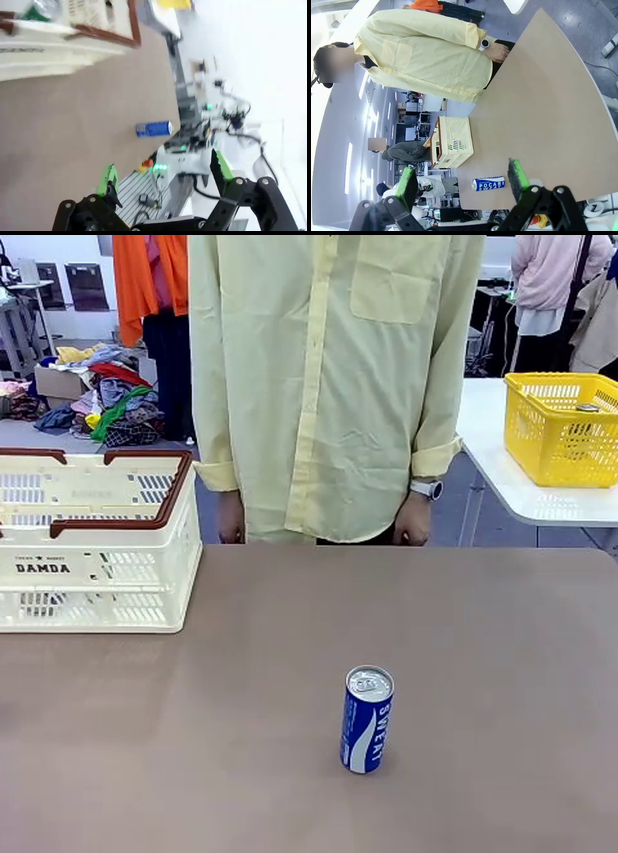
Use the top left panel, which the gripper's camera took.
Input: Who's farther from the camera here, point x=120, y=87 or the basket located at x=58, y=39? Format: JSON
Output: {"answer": "point x=120, y=87"}
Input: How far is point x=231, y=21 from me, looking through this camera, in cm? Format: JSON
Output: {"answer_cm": 338.2}
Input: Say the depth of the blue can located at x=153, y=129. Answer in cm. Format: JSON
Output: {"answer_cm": 60.7}
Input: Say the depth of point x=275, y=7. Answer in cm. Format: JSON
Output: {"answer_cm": 279.3}
